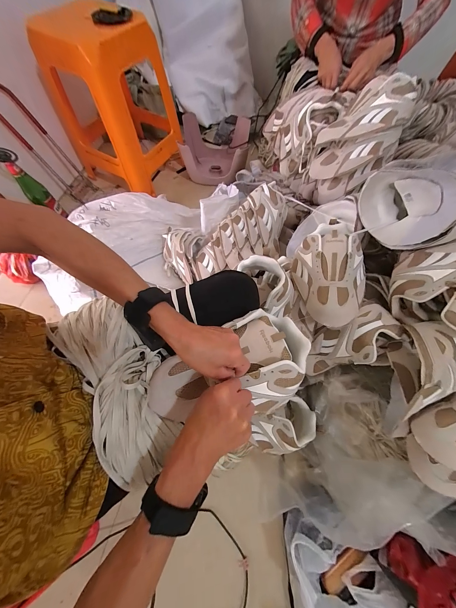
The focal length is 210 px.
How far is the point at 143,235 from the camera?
0.680 m

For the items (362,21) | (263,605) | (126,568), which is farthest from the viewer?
(362,21)

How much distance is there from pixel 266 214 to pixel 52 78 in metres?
0.777

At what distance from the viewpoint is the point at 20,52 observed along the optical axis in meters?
0.567

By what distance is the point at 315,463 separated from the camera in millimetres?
539

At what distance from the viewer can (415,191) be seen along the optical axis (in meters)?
0.475

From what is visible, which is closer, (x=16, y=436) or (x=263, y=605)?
(x=16, y=436)

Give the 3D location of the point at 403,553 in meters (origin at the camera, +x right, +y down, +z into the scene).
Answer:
(0.349, 0.495, 0.427)

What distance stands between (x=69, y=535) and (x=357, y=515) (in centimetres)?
47.5

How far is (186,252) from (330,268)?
1.308 feet

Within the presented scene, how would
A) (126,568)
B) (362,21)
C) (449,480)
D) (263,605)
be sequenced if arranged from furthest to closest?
1. (362,21)
2. (263,605)
3. (449,480)
4. (126,568)

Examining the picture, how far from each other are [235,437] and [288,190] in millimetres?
863

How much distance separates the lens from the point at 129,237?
0.665m

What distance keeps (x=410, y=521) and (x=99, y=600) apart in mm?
509

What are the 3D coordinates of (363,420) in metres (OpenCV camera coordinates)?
(0.340, 0.293, 0.541)

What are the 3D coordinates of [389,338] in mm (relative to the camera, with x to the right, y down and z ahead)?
(353, 76, 470)

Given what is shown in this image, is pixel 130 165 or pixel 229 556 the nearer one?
pixel 229 556

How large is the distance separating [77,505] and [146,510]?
11.9cm

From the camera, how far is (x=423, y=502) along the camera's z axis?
0.416 meters

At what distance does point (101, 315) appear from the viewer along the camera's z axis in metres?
0.349

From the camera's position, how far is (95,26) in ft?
1.891

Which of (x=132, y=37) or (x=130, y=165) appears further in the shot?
(x=130, y=165)

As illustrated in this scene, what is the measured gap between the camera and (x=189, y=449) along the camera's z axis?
0.236 metres
